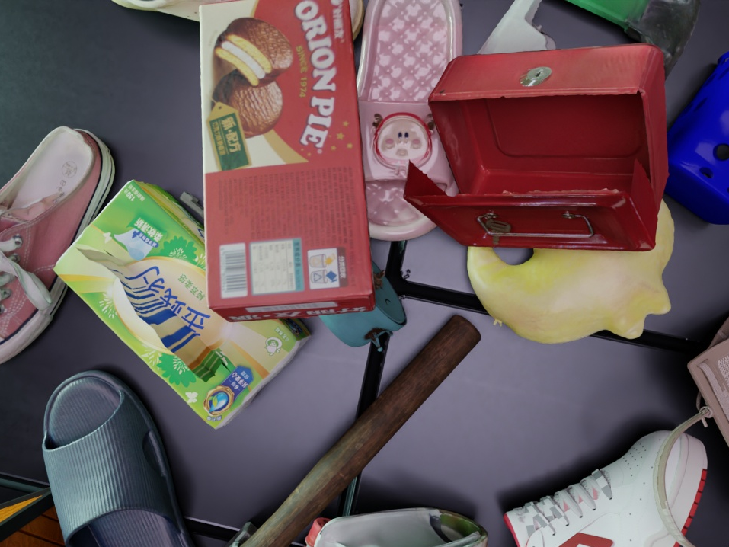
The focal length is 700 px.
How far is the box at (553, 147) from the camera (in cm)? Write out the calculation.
Endpoints: (409, 167), (668, 167)
Actual span ≈ 18.9 cm
Apparent span = 668 − 409 = 259 px
Depth = focal length × actual span / apparent span = 700 × 18.9 / 259 = 51.1 cm
